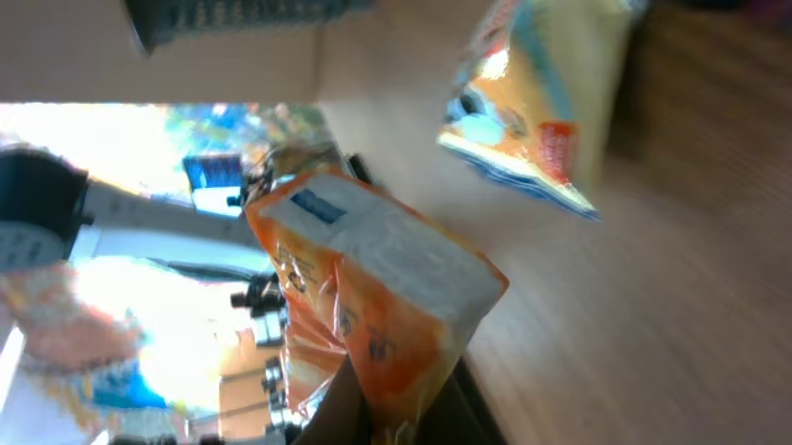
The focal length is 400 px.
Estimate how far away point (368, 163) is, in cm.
63.3
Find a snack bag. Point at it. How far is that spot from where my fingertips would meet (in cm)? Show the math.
Where the fingertips would meet: pixel (391, 368), depth ≈ 9.5 cm
Snack bag: pixel (517, 125), depth ≈ 19.4 cm
Forward = object depth − fingertip depth = 19.4 − 9.5 = 9.9 cm
Right of the fingertips ≈ 6.1 cm
Down from the fingertips ≈ -8.1 cm
Straight-line distance = √(forward² + right² + down²) = √(9.9² + 6.1² + (-8.1)²) = 14.2 cm
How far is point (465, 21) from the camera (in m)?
0.327
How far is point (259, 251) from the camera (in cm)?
45.4
